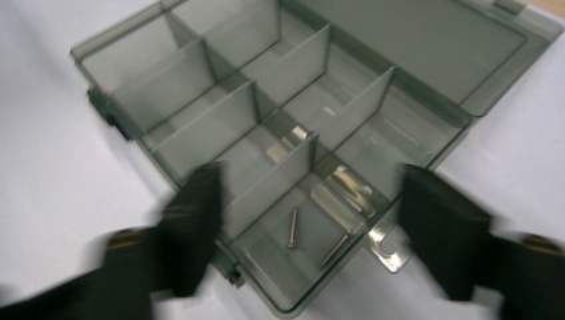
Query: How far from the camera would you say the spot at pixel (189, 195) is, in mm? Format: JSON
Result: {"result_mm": 75}
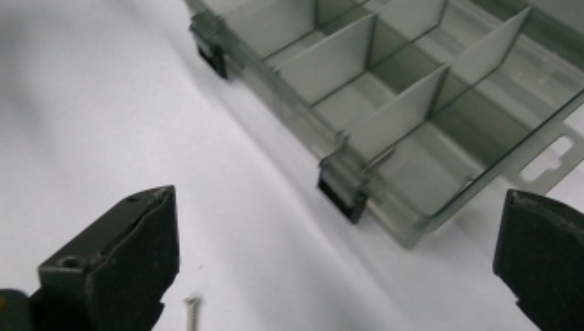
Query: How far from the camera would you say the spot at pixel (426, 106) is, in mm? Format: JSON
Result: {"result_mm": 194}
